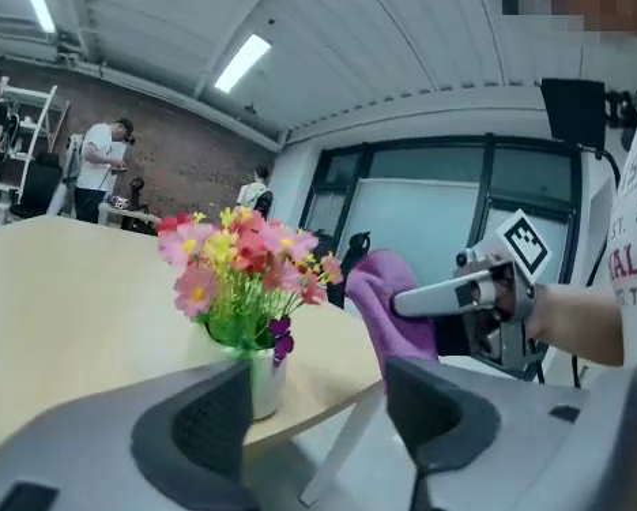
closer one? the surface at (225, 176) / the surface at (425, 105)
The surface at (425, 105)
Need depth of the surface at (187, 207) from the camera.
3.28m
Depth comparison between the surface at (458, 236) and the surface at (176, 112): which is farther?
The surface at (176, 112)
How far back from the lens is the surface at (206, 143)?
3.21m
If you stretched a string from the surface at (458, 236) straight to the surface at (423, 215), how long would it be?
0.46m
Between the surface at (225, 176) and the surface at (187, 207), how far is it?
0.92m
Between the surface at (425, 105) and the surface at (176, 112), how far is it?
3.81m
